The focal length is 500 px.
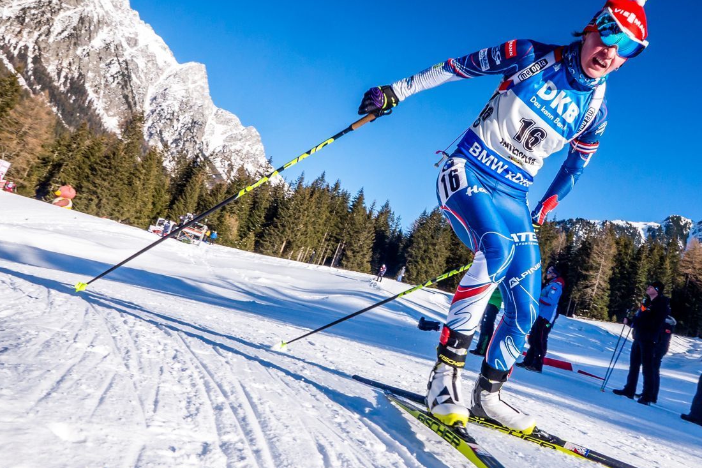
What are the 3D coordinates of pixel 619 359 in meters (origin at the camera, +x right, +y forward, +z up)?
(11.23, 19.54, -5.28)

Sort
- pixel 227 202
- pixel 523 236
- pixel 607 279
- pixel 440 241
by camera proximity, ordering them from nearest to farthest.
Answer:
pixel 523 236, pixel 227 202, pixel 607 279, pixel 440 241

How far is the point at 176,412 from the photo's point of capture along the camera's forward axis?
208 centimetres

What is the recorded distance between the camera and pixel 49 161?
58920 millimetres

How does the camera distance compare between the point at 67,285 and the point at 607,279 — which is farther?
the point at 607,279

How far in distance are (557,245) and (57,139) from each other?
5893 centimetres

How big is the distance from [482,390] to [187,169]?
7460cm

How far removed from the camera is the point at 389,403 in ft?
9.73

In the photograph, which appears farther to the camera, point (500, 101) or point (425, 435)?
point (500, 101)

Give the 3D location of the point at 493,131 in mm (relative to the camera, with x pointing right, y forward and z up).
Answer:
(924, 3067, 657)

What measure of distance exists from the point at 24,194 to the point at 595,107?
197 feet

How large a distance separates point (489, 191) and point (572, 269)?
205 ft

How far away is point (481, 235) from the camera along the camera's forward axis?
9.45ft

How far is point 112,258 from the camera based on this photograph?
1444 centimetres

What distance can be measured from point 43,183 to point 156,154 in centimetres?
1076

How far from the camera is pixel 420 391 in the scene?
3774mm

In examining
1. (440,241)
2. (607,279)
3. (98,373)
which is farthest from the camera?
(440,241)

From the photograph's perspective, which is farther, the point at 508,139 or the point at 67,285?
the point at 67,285

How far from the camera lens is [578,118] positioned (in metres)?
3.08

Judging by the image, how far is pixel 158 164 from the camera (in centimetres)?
6408

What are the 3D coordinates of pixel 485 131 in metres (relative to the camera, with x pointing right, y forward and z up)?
(0.88, 3.10, 0.66)

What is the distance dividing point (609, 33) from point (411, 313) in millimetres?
14001

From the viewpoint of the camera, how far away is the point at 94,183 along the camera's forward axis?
2318 inches
